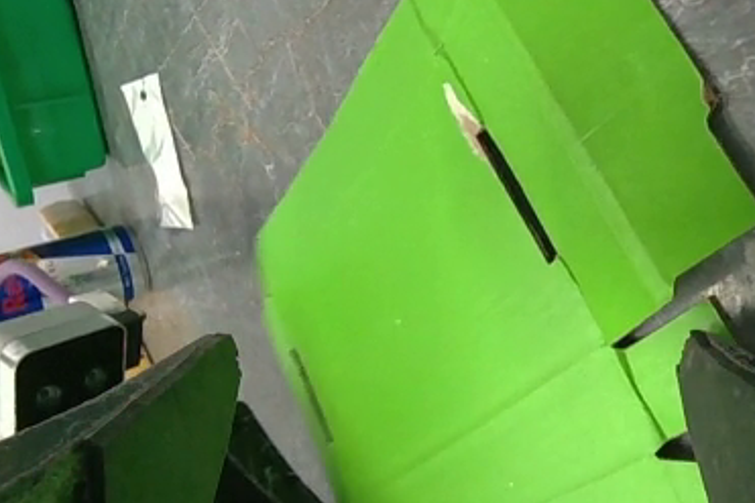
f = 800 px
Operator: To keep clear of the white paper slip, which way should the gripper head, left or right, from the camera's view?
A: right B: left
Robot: A
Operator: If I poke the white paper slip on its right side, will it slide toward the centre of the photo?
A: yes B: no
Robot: B
